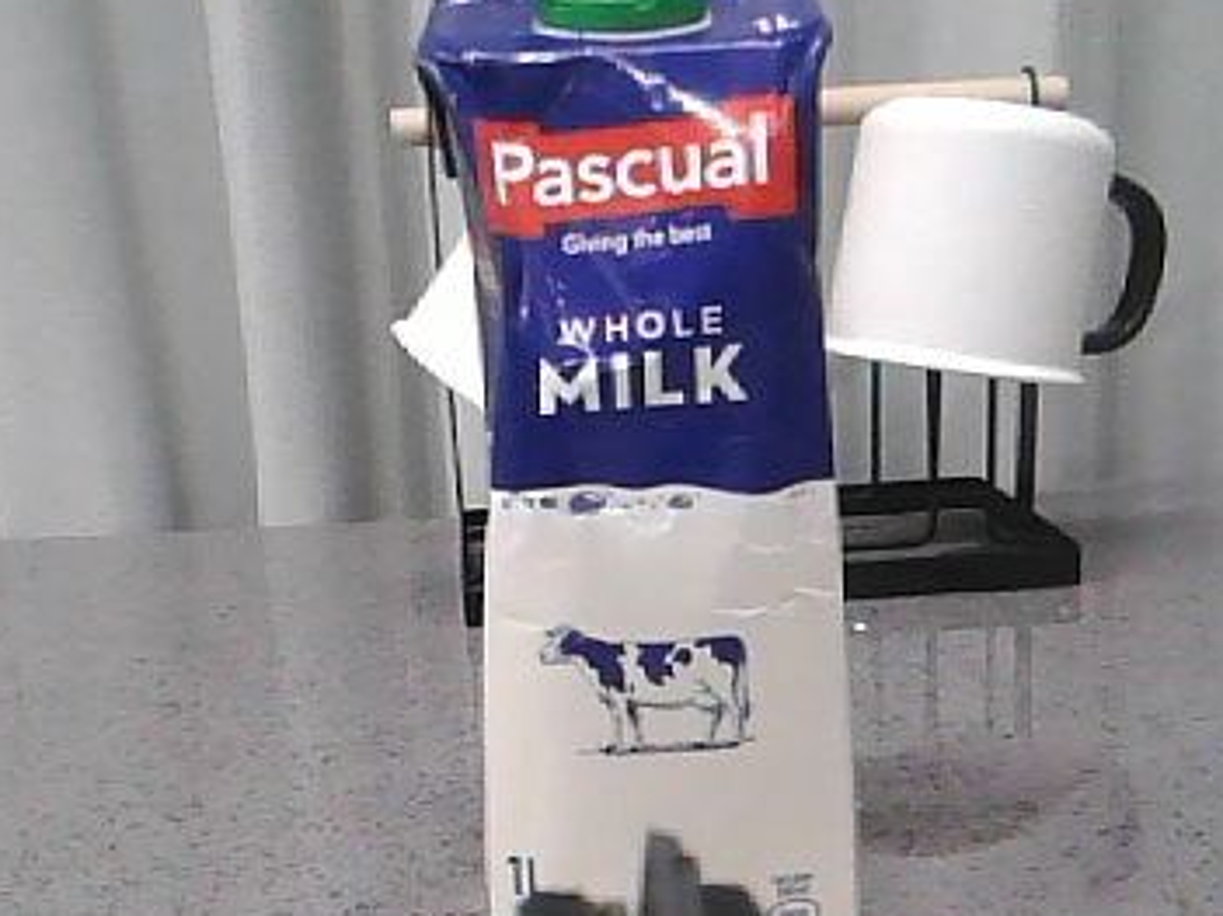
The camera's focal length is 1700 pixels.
Hey, how wide's the cup @ [980, 196]? Reply in plain English.
I'd say 8.7 centimeters.
What depth does the camera see the cup @ [980, 196] at? Reply in plain English.
The cup @ [980, 196] sits about 55.9 centimeters away.
